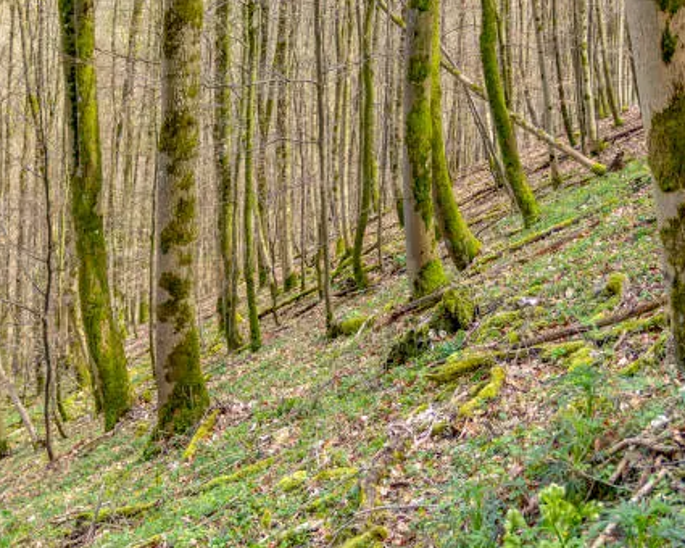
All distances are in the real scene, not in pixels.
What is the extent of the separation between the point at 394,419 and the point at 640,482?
361 centimetres

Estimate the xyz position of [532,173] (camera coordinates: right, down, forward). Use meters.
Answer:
(5.06, -2.68, 19.71)

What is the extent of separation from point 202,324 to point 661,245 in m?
20.2

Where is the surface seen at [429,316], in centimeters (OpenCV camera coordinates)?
(111, 54, 957)

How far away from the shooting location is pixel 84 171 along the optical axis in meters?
11.9

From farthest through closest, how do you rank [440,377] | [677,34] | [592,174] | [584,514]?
[592,174] > [440,377] > [677,34] > [584,514]

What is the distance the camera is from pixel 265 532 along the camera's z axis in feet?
18.9

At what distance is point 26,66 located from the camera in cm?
1243

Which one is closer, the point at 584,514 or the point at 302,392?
the point at 584,514

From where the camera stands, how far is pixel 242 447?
27.1 ft

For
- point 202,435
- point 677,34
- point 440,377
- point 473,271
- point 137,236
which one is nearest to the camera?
point 677,34

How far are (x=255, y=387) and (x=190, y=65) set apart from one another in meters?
4.72

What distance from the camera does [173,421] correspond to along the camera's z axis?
9188 mm

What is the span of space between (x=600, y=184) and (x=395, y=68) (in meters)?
10.9

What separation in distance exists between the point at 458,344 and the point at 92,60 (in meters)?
7.80

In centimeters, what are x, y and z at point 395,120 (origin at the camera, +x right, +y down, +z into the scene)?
(147, -424, 2067)

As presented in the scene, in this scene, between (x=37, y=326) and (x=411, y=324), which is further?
(x=37, y=326)

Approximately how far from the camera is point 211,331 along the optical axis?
72.2 ft

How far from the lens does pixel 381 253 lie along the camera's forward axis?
55.7 feet

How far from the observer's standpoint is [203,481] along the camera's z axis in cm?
765

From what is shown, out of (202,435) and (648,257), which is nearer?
(648,257)

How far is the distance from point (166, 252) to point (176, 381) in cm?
155

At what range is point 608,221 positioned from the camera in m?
10.2
